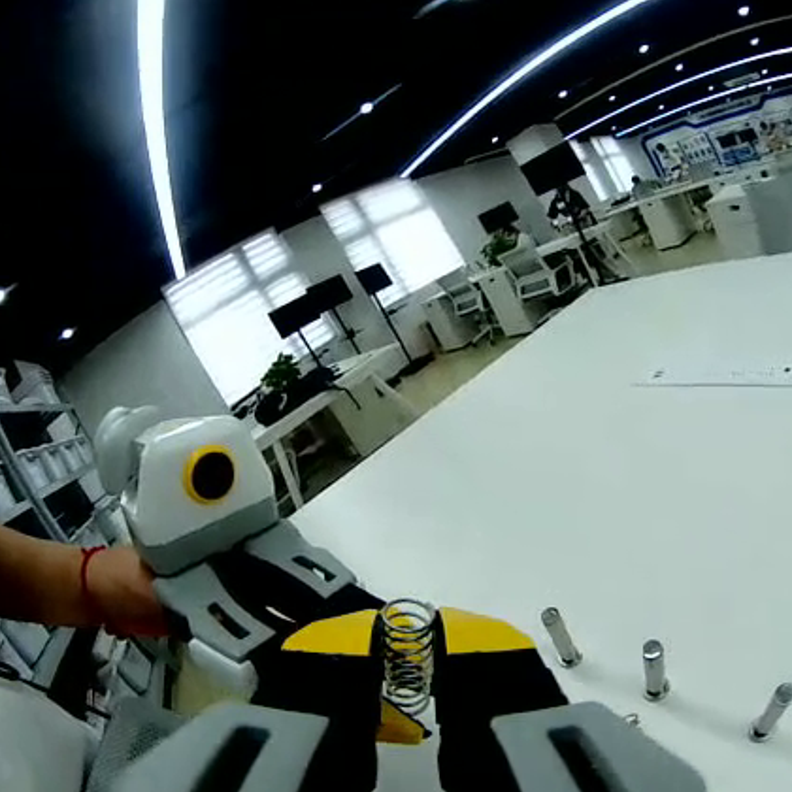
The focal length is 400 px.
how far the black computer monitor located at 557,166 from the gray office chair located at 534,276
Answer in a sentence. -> The black computer monitor located at 557,166 and the gray office chair located at 534,276 sit about 109.6 cm from each other.
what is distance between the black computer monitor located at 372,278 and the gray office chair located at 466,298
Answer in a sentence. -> From the black computer monitor located at 372,278 to the gray office chair located at 466,298 it is 119.5 cm.
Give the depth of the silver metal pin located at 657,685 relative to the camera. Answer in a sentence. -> Looking through the camera, the silver metal pin located at 657,685 is about 16.2 cm away.
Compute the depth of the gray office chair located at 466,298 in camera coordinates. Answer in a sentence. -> In this image, the depth of the gray office chair located at 466,298 is roughly 444.1 cm.
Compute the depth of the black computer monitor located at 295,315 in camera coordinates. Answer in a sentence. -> The picture puts the black computer monitor located at 295,315 at a depth of 420.3 cm.
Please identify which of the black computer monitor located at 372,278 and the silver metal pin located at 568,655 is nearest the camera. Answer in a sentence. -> Of the two, the black computer monitor located at 372,278 and the silver metal pin located at 568,655, the one nearest the camera is the silver metal pin.
